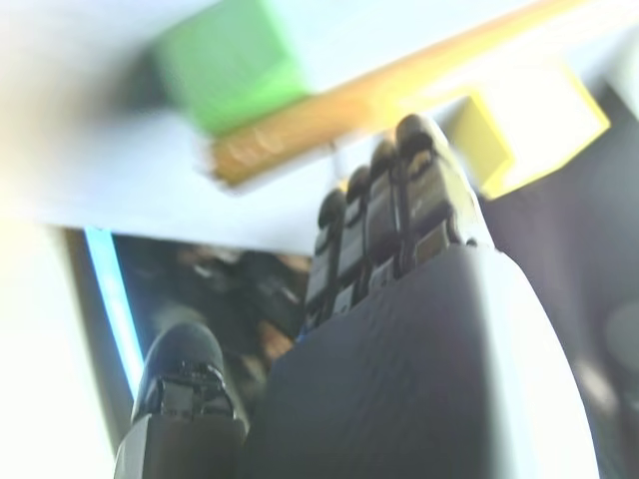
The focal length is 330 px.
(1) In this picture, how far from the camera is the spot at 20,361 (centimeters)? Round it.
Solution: Approximately 33 cm.
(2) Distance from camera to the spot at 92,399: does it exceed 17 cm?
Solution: Yes.
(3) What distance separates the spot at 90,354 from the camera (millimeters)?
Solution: Approximately 365 mm.
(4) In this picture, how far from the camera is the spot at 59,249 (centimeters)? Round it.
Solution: Approximately 38 cm.
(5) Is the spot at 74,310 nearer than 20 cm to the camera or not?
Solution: No.
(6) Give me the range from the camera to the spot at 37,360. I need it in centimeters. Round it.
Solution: Approximately 34 cm.
